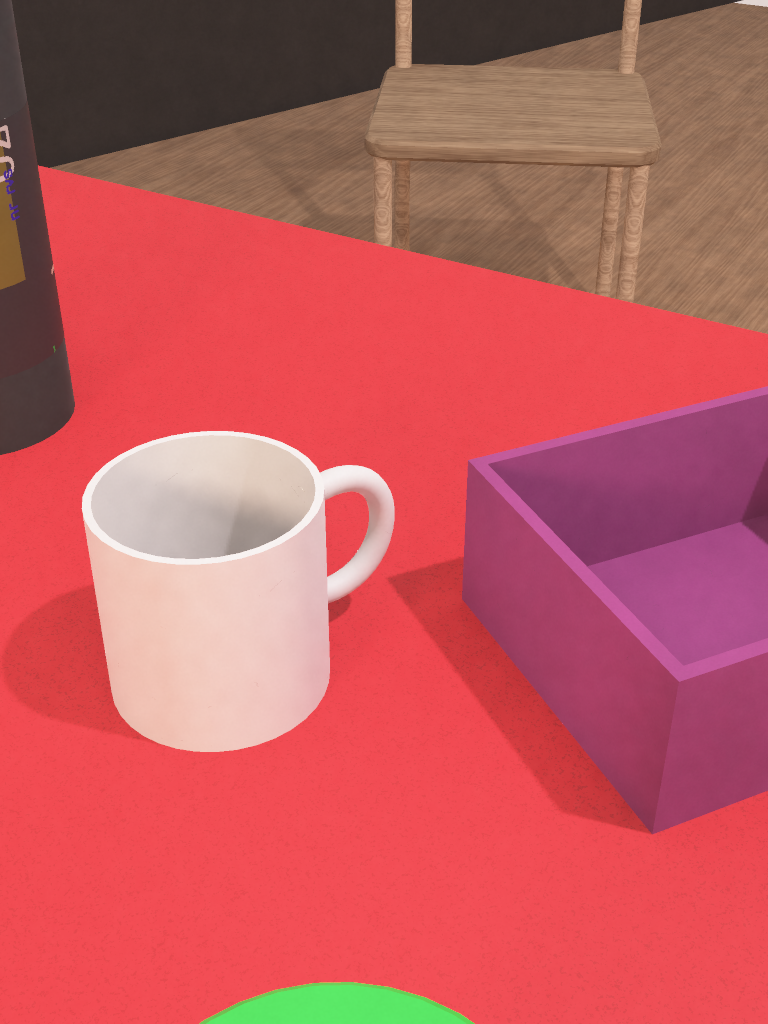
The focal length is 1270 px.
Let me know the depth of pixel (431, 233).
2772 millimetres.
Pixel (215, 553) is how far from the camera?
498 millimetres.
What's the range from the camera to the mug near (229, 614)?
416 millimetres.
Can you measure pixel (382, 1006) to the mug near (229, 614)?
215 millimetres.
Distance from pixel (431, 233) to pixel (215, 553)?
2364 millimetres.
